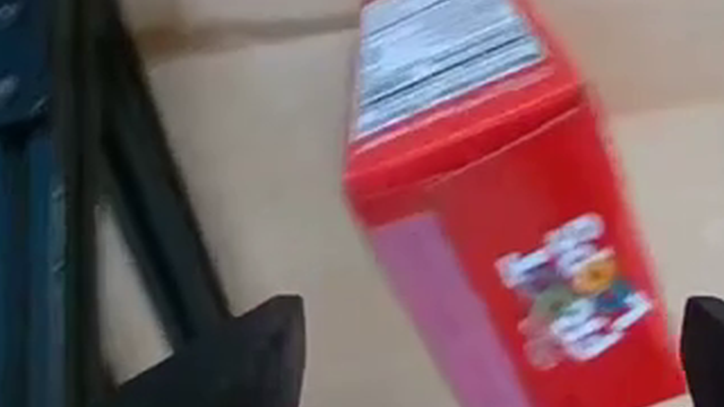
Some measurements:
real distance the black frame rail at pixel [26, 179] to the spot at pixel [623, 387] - 14 centimeters
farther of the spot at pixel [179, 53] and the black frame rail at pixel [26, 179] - the spot at pixel [179, 53]
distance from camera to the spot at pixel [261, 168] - 26 centimeters
